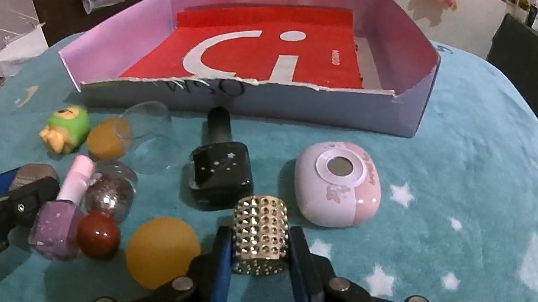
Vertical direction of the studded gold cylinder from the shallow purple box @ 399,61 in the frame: down
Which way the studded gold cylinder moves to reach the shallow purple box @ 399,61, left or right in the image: right.
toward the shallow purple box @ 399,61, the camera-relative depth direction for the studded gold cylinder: farther
